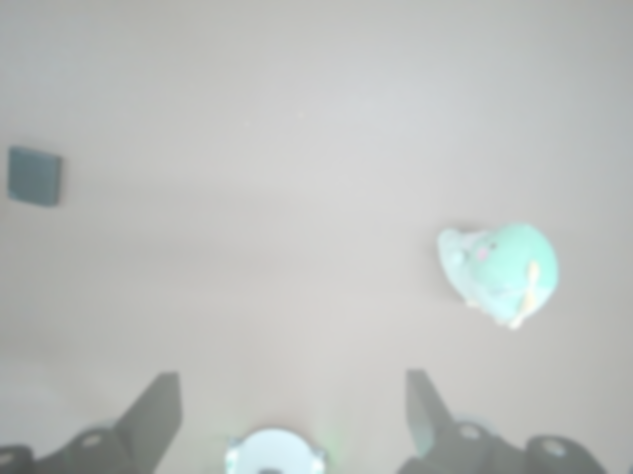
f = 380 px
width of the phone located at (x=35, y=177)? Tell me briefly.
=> 7.8 cm, roughly.
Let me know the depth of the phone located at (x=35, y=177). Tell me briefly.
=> Somewhere near 58.9 cm.
